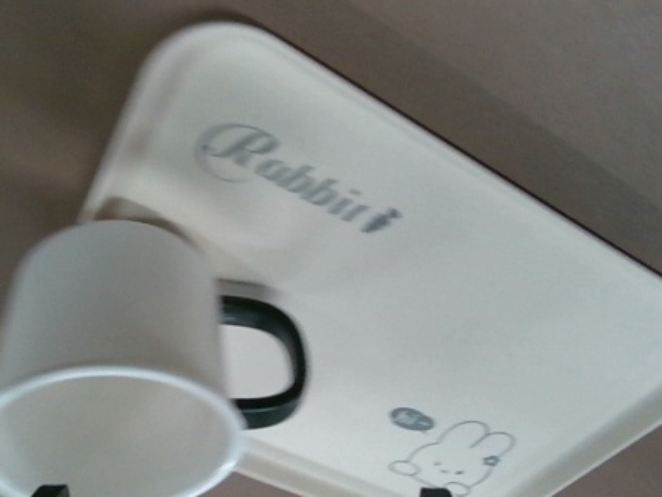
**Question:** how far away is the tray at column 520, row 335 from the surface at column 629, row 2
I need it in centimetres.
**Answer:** 15 cm

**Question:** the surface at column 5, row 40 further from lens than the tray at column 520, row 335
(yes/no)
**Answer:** no

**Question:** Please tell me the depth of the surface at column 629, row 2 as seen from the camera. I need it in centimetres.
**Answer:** 22 cm

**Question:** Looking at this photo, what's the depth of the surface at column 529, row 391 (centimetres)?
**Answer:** 32 cm

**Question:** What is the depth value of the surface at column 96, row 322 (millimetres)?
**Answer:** 186 mm

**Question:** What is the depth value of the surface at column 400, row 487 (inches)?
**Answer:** 14 in

